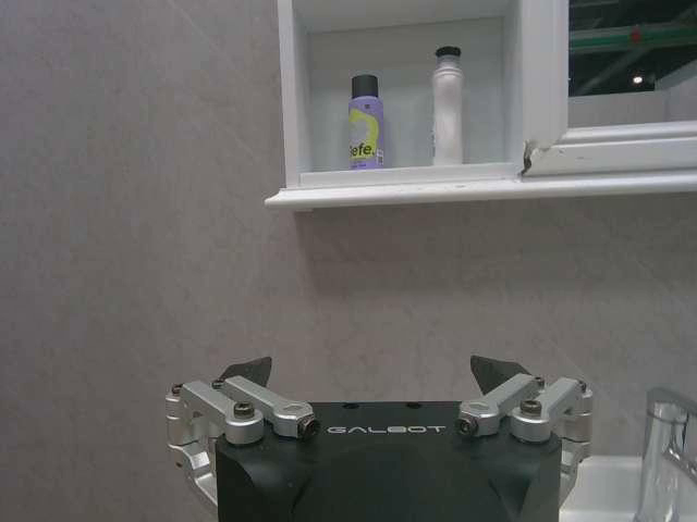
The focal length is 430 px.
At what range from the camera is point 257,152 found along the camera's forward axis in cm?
61.2

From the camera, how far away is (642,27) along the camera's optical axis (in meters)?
0.488

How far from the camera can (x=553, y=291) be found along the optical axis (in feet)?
1.911

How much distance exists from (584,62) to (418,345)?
41.1 cm

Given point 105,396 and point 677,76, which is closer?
point 677,76

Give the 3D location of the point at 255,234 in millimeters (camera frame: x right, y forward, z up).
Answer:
(-135, 623, 45)

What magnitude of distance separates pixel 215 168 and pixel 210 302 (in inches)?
7.84

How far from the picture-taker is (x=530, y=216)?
577 millimetres

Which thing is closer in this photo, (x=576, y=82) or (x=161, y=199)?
(x=576, y=82)

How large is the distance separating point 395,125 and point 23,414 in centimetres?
74.6

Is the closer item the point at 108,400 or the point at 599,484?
the point at 599,484

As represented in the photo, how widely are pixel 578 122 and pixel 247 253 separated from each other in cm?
46.6

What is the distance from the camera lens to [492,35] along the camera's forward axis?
555 mm

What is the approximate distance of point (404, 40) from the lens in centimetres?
57.2

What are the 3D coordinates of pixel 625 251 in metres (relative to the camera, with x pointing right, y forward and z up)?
(0.372, 0.566, 0.018)

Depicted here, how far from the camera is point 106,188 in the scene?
643mm

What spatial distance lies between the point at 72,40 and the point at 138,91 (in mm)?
128

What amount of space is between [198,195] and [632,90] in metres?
0.579

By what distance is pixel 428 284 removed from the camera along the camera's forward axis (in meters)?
0.602

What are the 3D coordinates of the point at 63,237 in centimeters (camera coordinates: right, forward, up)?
(-43.9, 65.8, 4.3)

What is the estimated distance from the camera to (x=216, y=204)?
62.6 centimetres
